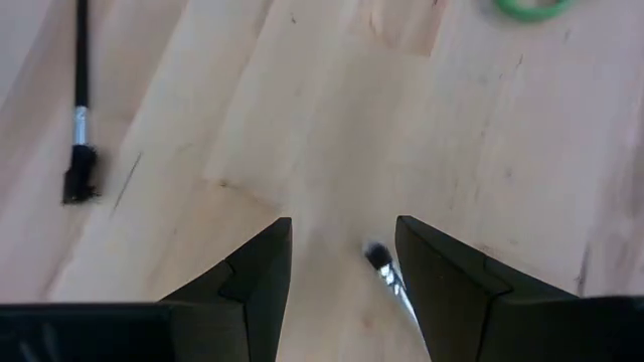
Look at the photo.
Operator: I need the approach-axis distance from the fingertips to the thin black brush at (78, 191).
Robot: 0.049 meters
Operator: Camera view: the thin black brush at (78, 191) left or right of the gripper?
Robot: left
